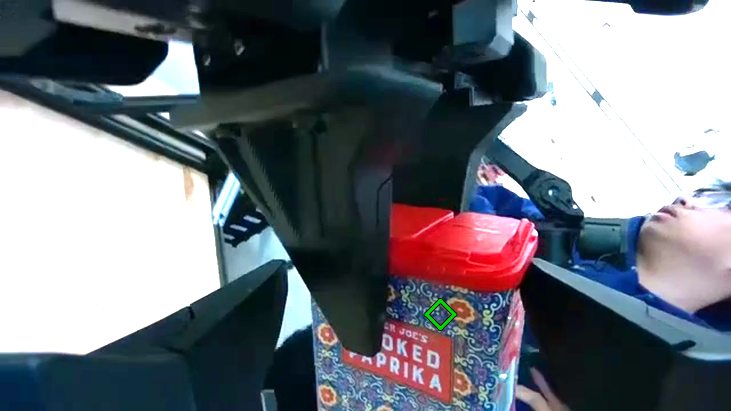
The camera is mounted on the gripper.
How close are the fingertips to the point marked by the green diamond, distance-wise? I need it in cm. 1.7 cm
